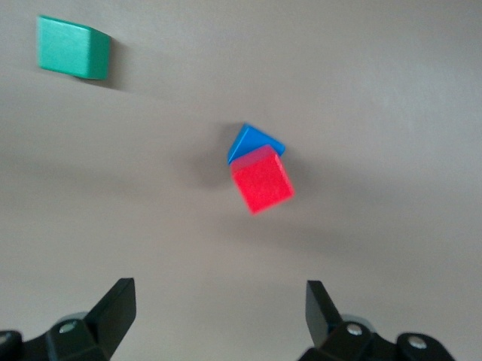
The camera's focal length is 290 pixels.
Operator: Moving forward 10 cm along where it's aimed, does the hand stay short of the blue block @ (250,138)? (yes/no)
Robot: yes
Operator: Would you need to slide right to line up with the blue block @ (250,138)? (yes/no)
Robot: yes
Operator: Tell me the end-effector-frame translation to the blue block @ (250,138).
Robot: right 2.1 cm / up 8.8 cm / forward 17.3 cm
